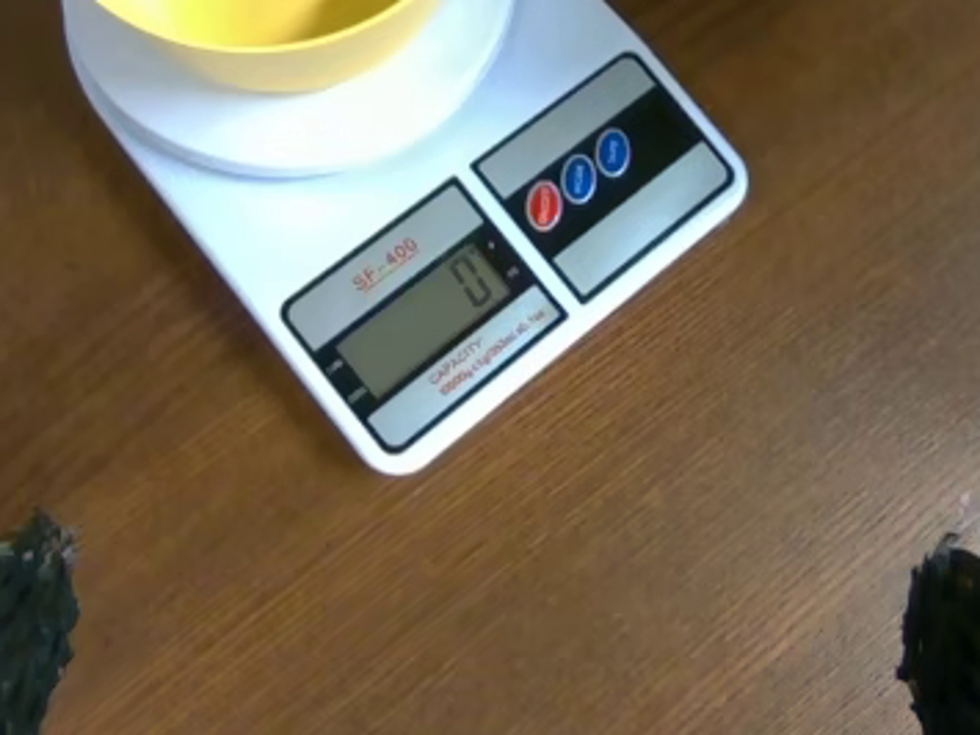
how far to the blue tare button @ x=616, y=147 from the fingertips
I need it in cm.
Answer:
20.9
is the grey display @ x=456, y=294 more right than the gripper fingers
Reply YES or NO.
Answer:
NO.
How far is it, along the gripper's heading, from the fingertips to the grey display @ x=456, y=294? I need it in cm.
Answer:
17.1
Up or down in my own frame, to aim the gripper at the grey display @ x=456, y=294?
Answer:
down
